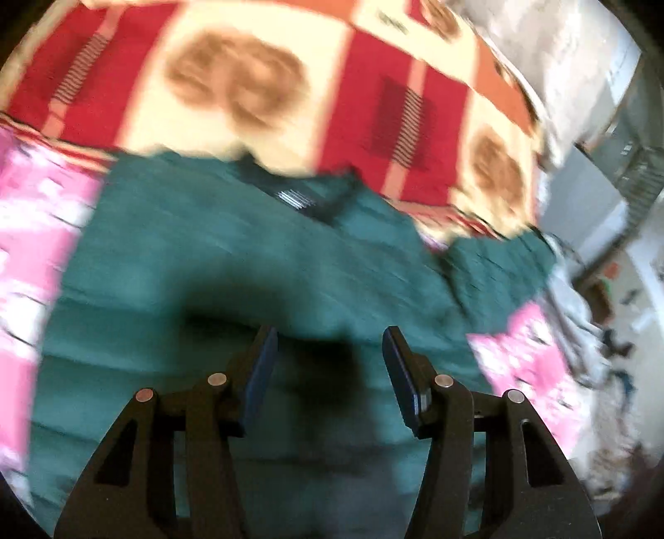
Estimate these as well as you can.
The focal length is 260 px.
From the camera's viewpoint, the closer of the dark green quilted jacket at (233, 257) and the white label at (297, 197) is the dark green quilted jacket.
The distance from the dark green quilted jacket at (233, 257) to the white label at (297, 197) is 0.160 meters.
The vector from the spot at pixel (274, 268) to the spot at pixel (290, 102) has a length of 0.247 meters.
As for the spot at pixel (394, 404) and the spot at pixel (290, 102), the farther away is the spot at pixel (290, 102).
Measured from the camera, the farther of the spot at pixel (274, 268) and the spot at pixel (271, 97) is the spot at pixel (271, 97).
